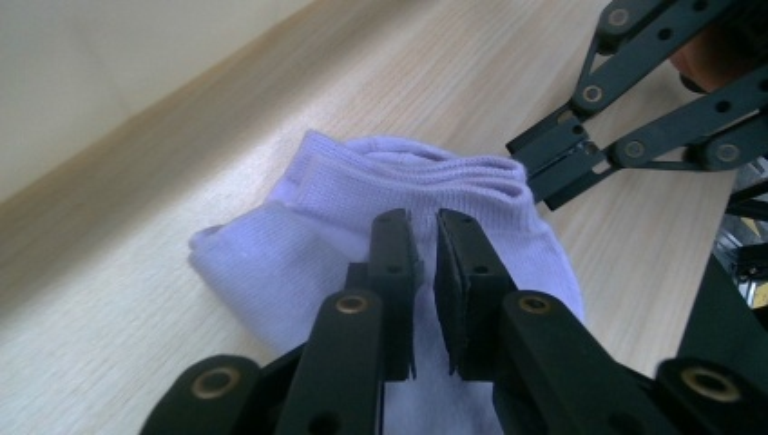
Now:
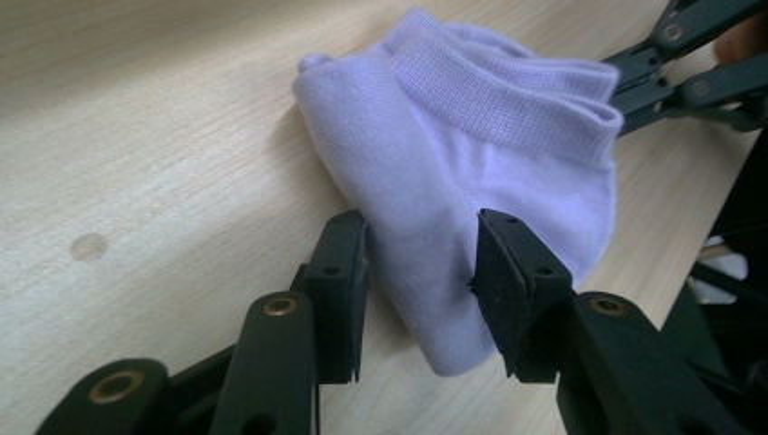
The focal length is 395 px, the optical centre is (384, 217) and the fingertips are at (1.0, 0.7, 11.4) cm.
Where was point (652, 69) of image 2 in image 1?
[578, 138]
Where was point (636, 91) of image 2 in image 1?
[564, 164]
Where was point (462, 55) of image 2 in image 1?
[364, 171]
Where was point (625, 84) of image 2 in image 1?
[553, 157]
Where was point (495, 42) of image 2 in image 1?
[406, 148]
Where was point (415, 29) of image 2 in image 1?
[313, 156]
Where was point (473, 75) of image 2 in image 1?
[378, 187]
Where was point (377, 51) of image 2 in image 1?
[281, 188]
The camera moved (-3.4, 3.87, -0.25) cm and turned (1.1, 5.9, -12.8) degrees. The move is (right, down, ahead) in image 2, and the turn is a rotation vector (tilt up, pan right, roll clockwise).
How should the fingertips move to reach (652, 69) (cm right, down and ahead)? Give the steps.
In image 1: (578, 138)
Lens distortion: small
Without the rotation = (578, 138) rotated by (-1.1, -5.9, 12.8) degrees = (541, 188)
Parallax in y = 188 − 69 = 119 px
Pixels from centre = 188 − 217 = -29 px
Depth = (focal length × move down − pixels from centre × move ahead) / parallax = (395 × 3.87 − (-29) × (-0.25)) / 119 = (1528.65 − 7.25) / 119 = 1521.4 / 119 = 12.8 cm
Right of the camera ≈ 8.8 cm
Down from the camera ≈ -4.9 cm
From the fingertips = (right, down, depth) − fingertips = (8.8, -4.9, 12.8) − (1.0, 0.7, 11.4) = (7.8, -5.6, 1.4) cm
Is that point where the fingertips would close? no
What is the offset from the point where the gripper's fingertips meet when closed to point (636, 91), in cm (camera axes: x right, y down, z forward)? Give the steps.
In image 1: (564, 164)
Lens distortion: small
Without the rotation = (564, 164) rotated by (-1.1, -5.9, 12.8) degrees = (523, 209)
Parallax in y = 209 − 91 = 118 px
Pixels from centre = 209 − 217 = -8 px
Depth = (focal length × move down − pixels from centre × move ahead) / parallax = (395 × 3.87 − (-8) × (-0.25)) / 118 = (1528.65 − 2) / 118 = 1526.65 / 118 = 12.9 cm
Right of the camera = (x − centre x) × depth / focal length = (636 − 384) × 12.9 / 395 = 8.2 cm
Down from the camera = (y − centre y) × depth / focal length = (91 − 217) × 12.9 / 395 = -4.1 cm
From the fingertips = (right, down, depth) − fingertips = (8.2, -4.1, 12.9) − (1.0, 0.7, 11.4) = (7.2, -4.8, 1.5) cm
Is that point where the fingertips would close? no
